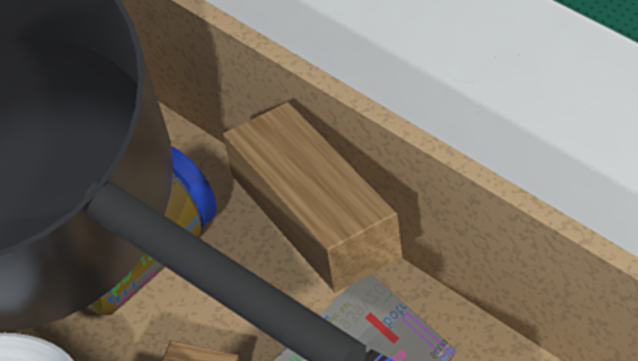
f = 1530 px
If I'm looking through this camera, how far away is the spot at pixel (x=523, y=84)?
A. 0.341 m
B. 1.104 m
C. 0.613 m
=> B
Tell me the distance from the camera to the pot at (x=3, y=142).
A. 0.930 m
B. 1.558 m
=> A
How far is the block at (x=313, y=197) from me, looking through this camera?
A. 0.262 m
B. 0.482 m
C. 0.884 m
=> C
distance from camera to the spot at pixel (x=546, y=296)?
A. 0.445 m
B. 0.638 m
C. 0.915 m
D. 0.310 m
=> C
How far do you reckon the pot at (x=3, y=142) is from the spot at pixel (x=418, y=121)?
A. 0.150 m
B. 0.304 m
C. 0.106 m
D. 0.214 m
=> B
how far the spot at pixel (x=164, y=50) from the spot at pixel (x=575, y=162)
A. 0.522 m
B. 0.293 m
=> B
